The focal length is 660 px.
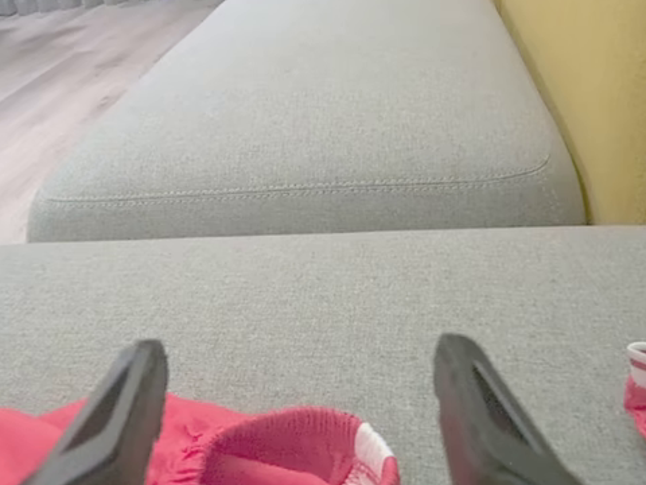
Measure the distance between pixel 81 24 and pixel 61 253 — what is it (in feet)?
10.55

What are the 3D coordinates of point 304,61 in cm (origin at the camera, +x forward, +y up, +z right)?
(85.0, 22.4, -2.4)

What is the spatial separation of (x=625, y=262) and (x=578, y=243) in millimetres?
39

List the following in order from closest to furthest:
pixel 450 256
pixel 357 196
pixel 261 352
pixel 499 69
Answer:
pixel 261 352, pixel 450 256, pixel 357 196, pixel 499 69

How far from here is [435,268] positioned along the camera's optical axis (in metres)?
0.40

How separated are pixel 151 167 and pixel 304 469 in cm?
48.6

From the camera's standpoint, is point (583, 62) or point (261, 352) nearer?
point (261, 352)

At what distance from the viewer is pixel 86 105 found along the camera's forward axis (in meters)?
2.11

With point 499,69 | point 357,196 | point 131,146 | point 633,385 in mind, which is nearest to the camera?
point 633,385

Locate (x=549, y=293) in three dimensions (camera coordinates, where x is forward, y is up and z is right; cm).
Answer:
(36.0, -2.7, 12.1)

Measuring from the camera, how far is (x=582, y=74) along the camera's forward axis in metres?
0.68

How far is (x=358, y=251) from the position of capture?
43.3 centimetres

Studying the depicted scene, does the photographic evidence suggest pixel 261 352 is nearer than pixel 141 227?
Yes

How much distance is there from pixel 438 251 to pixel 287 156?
0.26 metres

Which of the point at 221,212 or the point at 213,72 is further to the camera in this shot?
the point at 213,72

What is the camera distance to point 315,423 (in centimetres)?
24.2

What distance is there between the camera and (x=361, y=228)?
61.8 cm

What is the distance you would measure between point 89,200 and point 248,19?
59.3cm

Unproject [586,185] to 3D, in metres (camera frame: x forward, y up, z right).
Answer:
(0.656, 0.054, 0.252)

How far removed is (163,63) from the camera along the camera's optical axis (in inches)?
39.16

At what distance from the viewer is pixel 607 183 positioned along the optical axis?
604mm

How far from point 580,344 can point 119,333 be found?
23.8cm

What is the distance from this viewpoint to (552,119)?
0.72m
